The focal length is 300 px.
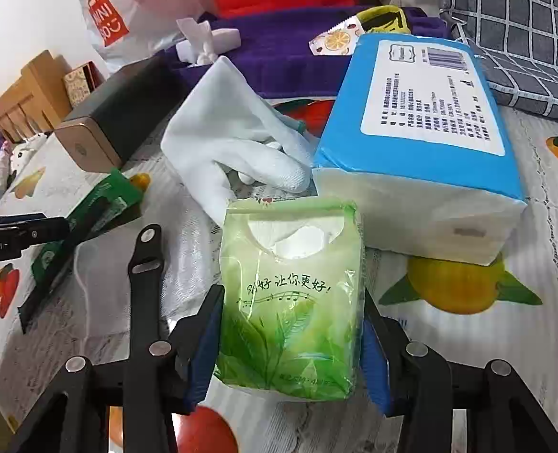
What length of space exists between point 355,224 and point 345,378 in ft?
0.175

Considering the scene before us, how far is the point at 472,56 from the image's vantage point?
0.466 ft

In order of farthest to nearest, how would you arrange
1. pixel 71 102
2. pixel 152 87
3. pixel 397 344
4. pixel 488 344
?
1. pixel 71 102
2. pixel 152 87
3. pixel 488 344
4. pixel 397 344

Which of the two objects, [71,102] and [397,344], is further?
[71,102]

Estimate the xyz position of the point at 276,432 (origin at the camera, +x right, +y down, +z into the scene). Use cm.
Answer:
(-0.2, 8.8, 10.4)

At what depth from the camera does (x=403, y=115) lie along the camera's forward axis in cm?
11.5

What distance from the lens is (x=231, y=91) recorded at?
0.520 feet

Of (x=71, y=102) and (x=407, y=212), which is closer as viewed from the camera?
(x=407, y=212)

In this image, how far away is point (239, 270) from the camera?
107 millimetres

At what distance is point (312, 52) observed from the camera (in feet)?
0.911

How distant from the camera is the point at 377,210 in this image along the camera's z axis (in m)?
0.118

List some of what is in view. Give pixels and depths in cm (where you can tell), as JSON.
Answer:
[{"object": "blue tissue pack", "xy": [421, 141], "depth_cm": 10.4}, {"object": "checked cushion", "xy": [527, 11]}, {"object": "small light-green tissue pack", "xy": [290, 298], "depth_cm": 9.8}]

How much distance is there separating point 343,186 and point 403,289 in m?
0.059

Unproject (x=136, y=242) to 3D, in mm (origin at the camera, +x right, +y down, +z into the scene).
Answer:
(-94, 11, 178)

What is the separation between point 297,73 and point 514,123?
7.60 inches

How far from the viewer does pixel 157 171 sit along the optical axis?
0.757 feet

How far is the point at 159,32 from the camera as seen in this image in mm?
383

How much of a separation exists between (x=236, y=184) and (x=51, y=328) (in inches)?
6.98
